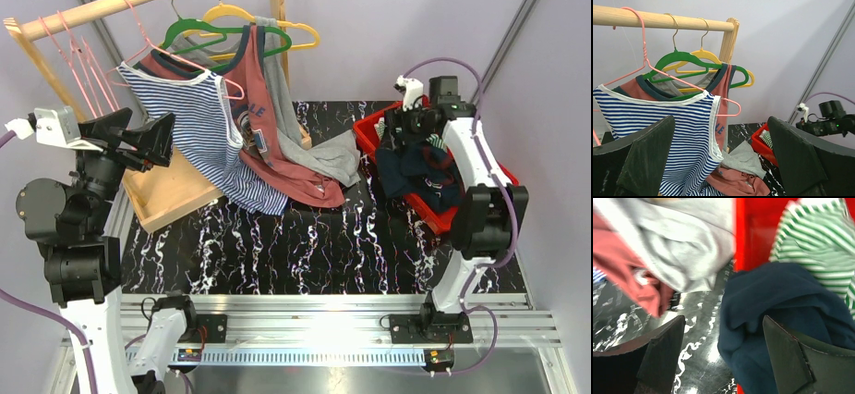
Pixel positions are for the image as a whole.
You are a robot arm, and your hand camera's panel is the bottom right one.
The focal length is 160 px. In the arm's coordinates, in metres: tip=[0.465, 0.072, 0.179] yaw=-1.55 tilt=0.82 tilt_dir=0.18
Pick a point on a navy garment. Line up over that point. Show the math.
Navy garment: pixel (777, 304)
Going straight down, the gripper lands at: (726, 315)
Gap right in the picture ~ 0.051 m
Gap up in the picture ~ 0.012 m
Picture right, in the arm's axes = (cos(yaw), sin(yaw)) = (cos(-1.55), sin(-1.55)) = (0.021, -1.000)
Picture up, in the arm's axes = (-sin(yaw), cos(yaw)) = (1.000, 0.021)
Move = gap right * picture right + gap up * picture up = 0.051 * (0.021, -1.000) + 0.012 * (1.000, 0.021) = (0.013, -0.051) m
Goal = tip + move = (0.465, 0.072) + (0.013, -0.051) = (0.478, 0.021) m
Length of the move = sqrt(0.013**2 + (-0.051)**2) = 0.053 m
Lined up before the move (within 0.02 m)? 0.053 >= 0.02, so no
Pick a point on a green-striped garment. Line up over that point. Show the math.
Green-striped garment: pixel (814, 243)
Going straight down, the gripper lands at: (726, 315)
Gap right in the picture ~ 0.107 m
Gap up in the picture ~ 0.086 m
Picture right, in the arm's axes = (cos(yaw), sin(yaw)) = (cos(-1.55), sin(-1.55)) = (0.021, -1.000)
Picture up, in the arm's axes = (-sin(yaw), cos(yaw)) = (1.000, 0.021)
Move = gap right * picture right + gap up * picture up = 0.107 * (0.021, -1.000) + 0.086 * (1.000, 0.021) = (0.088, -0.105) m
Goal = tip + move = (0.465, 0.072) + (0.088, -0.105) = (0.553, -0.033) m
Length of the move = sqrt(0.088**2 + (-0.105)**2) = 0.137 m
Lined up before the move (within 0.02 m)? 0.137 >= 0.02, so no
